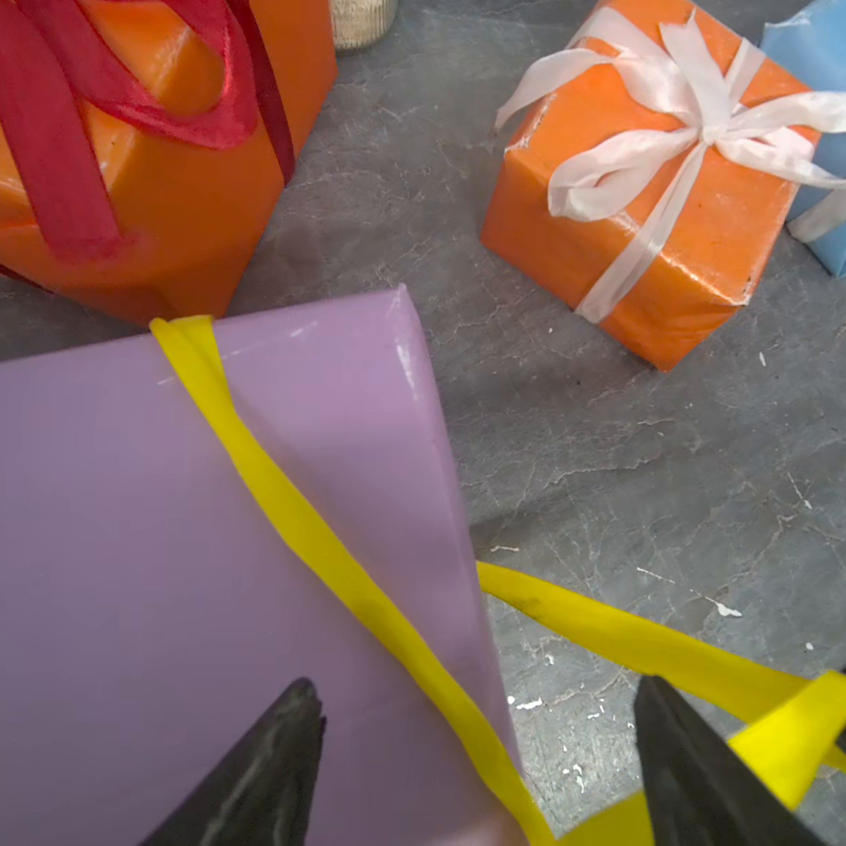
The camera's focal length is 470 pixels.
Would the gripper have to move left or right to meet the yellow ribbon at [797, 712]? I'm going with right.
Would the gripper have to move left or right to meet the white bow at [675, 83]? I'm going with right.
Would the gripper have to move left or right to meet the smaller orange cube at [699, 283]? I'm going with right.
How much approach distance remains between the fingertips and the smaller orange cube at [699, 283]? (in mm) Approximately 160mm.
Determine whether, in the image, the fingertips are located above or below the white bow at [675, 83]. The fingertips appear below the white bow at [675, 83] in the image.
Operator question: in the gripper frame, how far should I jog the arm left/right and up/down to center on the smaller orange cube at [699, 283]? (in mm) The gripper should go 103mm right and 45mm up.
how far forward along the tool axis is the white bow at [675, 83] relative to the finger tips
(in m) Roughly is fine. Around 0.21m forward.
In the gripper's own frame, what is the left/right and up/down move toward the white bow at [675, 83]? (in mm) Move 95mm right and 123mm up.
